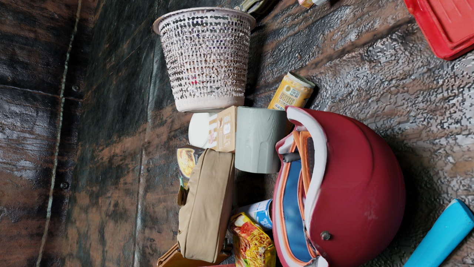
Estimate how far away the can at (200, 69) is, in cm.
90.8
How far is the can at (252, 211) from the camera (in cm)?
64.3
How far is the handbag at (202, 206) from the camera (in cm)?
64.0
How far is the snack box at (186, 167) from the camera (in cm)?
83.8
